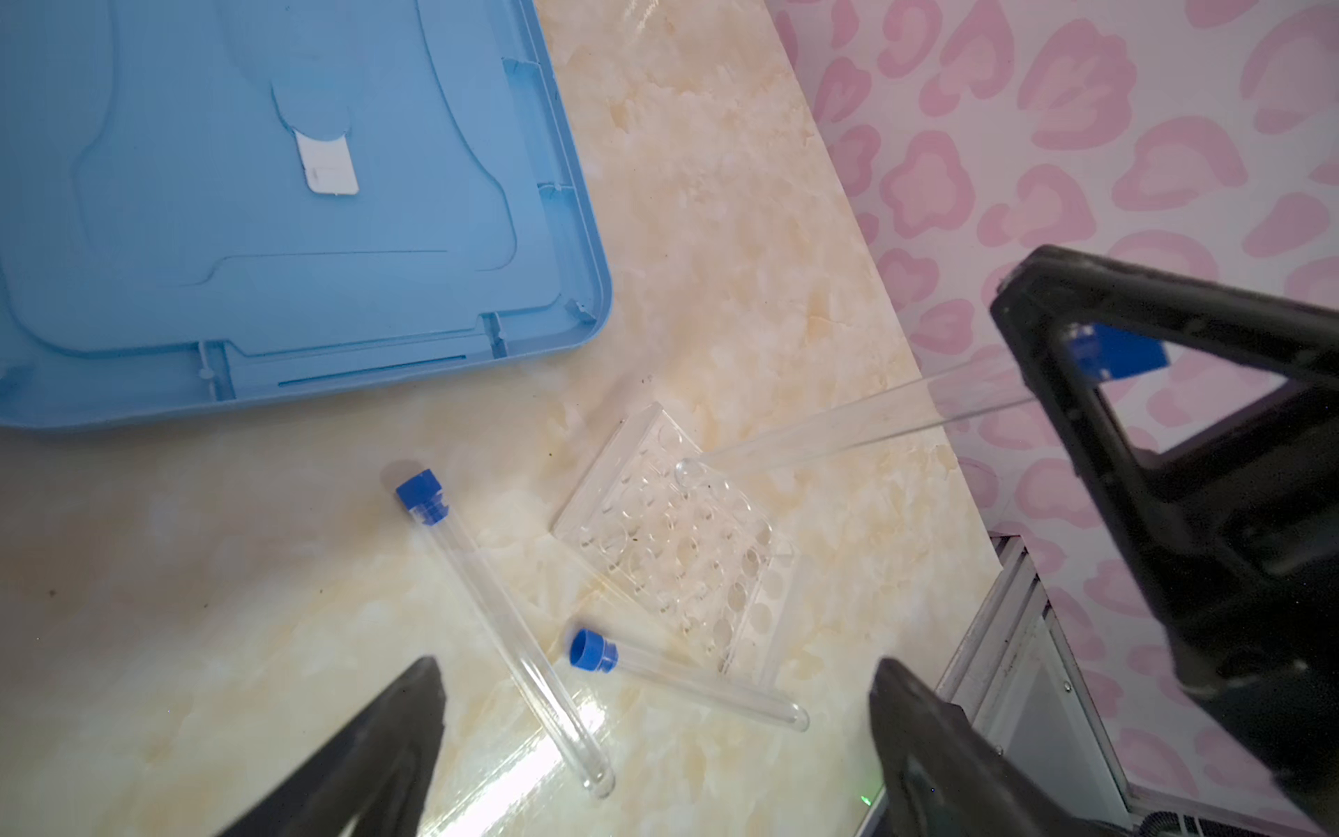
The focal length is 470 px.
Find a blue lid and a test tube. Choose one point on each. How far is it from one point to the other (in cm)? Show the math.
Blue lid: pixel (295, 207), depth ~ 19.9 cm
Test tube: pixel (546, 695), depth ~ 21.6 cm
Gap in the image plane ~ 22.8 cm
Depth gap = 21.6 - 19.9 = 1.7 cm
Distance = sqrt(gap in the image plane**2 + depth gap**2) = sqrt(22.8**2 + 1.7**2) = 22.9 cm
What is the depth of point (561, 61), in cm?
30.2
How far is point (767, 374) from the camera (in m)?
0.341
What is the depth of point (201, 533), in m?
0.167
